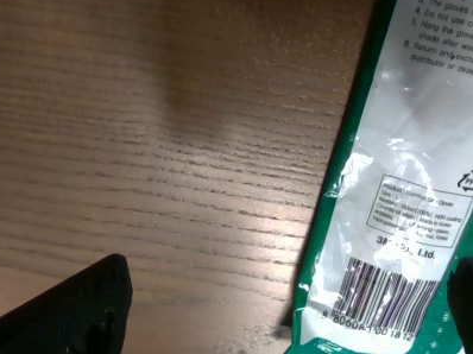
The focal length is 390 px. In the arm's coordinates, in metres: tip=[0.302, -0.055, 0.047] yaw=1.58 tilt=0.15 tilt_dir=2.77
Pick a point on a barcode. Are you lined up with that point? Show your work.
Barcode: at (384, 301)
Where the gripper would land: (277, 185)
Offset right in the picture ≈ 0.042 m
Offset up in the picture ≈ -0.045 m
Picture right, in the arm's axes = (cos(yaw), sin(yaw)) = (cos(1.58), sin(1.58)) = (-0.009, 1.000)
Picture up, in the arm's axes = (-sin(yaw), cos(yaw)) = (-1.000, -0.009)
Move = offset right × picture right + offset up × picture up = 0.042 × (-0.009, 1.000) + (-0.045) × (-1.000, -0.009) = (0.045, 0.042) m
Goal = tip + move = (0.302, -0.055) + (0.045, 0.042) = (0.347, -0.013) m
Distance to move = √(0.045² + 0.042²) = 0.062 m
Lined up (within 0.02 m)? 0.062 ≥ 0.02, so no
